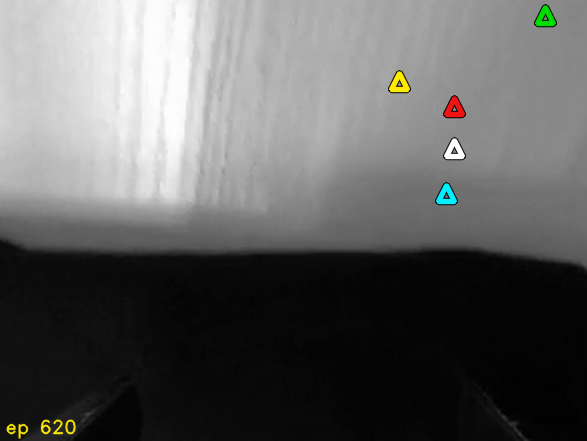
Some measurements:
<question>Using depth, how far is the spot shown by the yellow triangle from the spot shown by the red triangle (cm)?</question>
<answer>1.0 centimeters</answer>
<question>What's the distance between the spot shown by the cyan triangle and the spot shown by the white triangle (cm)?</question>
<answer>0.8 centimeters</answer>
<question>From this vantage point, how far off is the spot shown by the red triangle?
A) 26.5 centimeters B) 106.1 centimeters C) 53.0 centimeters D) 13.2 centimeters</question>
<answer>D) 13.2 centimeters</answer>
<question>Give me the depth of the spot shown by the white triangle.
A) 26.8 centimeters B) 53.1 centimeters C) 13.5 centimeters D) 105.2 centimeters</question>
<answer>C) 13.5 centimeters</answer>
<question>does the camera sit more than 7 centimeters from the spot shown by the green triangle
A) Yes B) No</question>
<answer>A) Yes</answer>
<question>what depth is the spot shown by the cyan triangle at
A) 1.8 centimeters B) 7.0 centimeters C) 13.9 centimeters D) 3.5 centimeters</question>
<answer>C) 13.9 centimeters</answer>
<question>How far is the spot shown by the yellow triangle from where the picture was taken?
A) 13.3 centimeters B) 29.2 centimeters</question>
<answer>A) 13.3 centimeters</answer>
